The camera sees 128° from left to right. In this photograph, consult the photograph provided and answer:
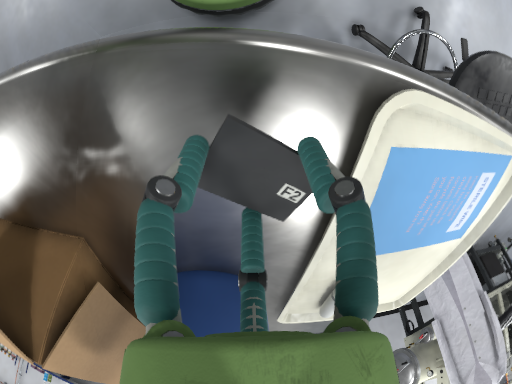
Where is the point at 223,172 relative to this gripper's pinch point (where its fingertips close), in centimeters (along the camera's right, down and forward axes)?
(-1.7, -0.5, 0.2)

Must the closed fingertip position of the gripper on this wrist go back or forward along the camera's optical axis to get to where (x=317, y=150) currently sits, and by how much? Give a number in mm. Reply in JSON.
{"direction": "back", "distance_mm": 20}

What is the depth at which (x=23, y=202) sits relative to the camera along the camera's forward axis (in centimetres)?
24.0

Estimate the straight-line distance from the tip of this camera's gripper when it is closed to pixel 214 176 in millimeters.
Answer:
23

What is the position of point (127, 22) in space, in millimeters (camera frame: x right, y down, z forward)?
(-584, -770, 726)

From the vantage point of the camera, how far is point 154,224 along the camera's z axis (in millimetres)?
69

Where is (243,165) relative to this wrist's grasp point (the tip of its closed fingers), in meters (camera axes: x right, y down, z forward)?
(-0.005, -0.009, 0.000)

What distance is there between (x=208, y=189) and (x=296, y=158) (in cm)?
5.7

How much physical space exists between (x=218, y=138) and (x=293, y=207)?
2.73 inches

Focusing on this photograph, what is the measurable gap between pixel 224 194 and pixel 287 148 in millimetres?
49

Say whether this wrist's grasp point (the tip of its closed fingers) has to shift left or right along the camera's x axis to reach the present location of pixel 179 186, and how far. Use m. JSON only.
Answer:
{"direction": "left", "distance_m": 0.028}

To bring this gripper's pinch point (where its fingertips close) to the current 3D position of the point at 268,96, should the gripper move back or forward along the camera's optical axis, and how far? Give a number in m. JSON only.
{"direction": "forward", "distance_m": 0.040}

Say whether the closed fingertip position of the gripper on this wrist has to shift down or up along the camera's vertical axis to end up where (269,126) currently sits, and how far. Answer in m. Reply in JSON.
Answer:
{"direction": "up", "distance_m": 0.049}

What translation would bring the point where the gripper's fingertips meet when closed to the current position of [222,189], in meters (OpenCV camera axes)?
(-0.019, 0.004, 0.011)

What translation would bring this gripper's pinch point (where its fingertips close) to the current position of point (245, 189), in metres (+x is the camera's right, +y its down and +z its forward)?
(-0.005, 0.004, 0.012)

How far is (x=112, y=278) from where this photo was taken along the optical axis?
1.240 ft

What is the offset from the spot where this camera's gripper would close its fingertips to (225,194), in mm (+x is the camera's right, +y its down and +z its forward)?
(-18, 8, 14)

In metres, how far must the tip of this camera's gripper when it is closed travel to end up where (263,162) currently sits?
0.012

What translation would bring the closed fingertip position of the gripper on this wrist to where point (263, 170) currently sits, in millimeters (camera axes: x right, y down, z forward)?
(6, -6, 2)

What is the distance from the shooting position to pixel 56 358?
0.160 metres
